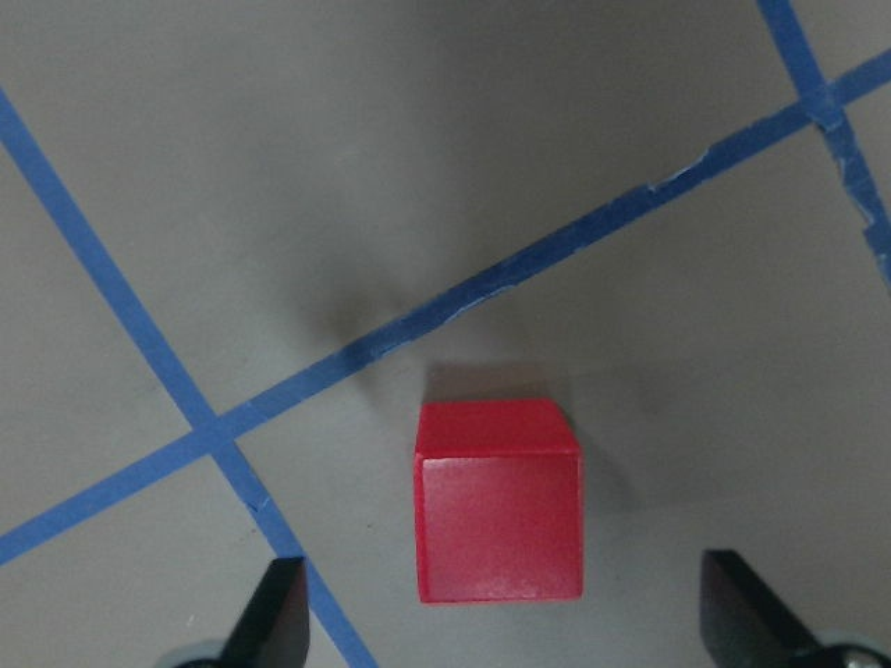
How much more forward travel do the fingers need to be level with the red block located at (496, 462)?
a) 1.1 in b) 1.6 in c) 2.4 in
a
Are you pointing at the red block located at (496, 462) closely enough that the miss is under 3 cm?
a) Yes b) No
a
